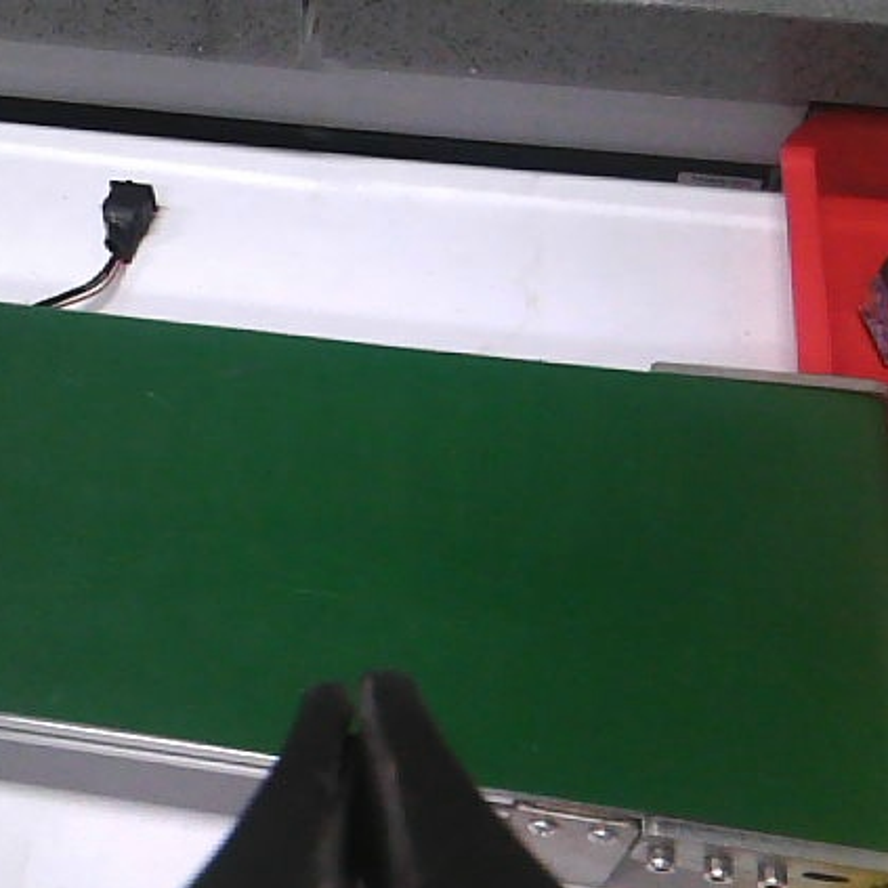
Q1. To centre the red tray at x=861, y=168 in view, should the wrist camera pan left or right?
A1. right

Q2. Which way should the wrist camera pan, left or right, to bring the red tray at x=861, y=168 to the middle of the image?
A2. right

